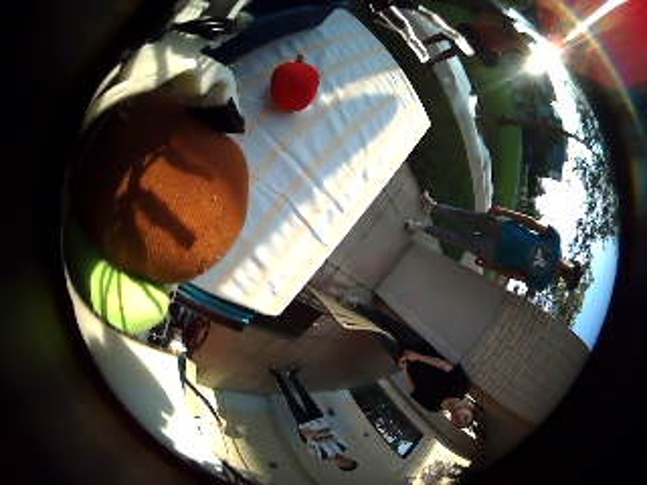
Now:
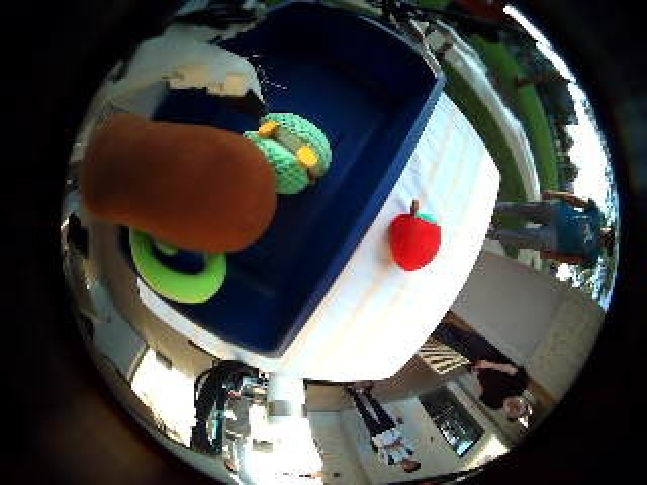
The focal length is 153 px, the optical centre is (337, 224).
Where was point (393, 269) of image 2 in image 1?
[273, 118]
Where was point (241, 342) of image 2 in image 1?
moved
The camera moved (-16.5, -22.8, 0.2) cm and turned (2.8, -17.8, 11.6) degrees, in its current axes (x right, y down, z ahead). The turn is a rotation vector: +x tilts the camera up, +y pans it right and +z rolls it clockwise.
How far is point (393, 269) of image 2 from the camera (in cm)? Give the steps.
In image 1: (273, 118)
Lens distortion: too large to triangulate
Depth: about 24.8 cm
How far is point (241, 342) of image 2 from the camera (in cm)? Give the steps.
In image 1: it moved, so can't triangulate
Depth: about 11.2 cm
